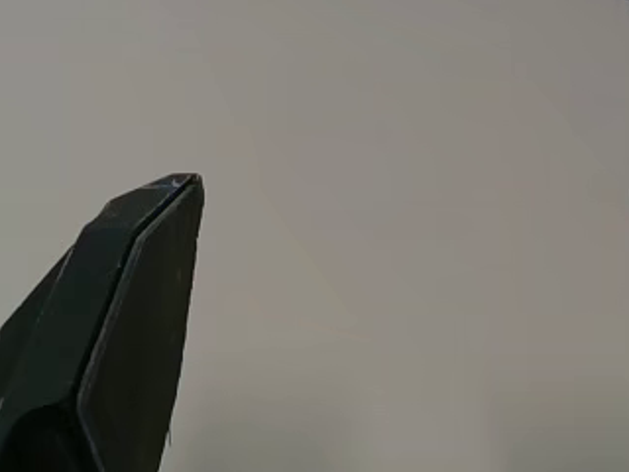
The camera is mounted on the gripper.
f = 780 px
- camera depth of the surface at 396,105 (millimetres): 310
- camera depth of the surface at 124,370 (millimetres): 90
- camera depth of the surface at 244,272 (millimetres): 227
- camera depth of the surface at 598,231 (millimetres): 268
- camera depth of the surface at 521,215 (millimetres): 267
- camera depth of the surface at 594,431 (millimetres): 202
